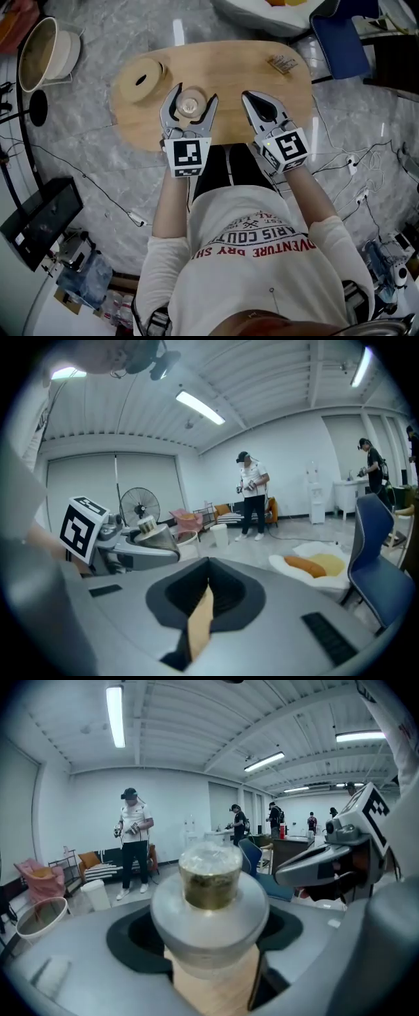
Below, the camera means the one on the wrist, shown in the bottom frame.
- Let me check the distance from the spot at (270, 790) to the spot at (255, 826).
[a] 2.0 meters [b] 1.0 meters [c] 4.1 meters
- a
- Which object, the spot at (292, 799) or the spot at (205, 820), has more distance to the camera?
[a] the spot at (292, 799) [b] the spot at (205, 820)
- a
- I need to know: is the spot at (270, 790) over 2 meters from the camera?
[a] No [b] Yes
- b
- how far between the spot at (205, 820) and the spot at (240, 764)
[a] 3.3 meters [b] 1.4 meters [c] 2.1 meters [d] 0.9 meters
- c
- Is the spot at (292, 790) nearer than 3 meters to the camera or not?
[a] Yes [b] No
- b
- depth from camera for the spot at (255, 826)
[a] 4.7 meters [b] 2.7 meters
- a
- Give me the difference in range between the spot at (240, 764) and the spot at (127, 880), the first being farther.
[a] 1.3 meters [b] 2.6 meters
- a
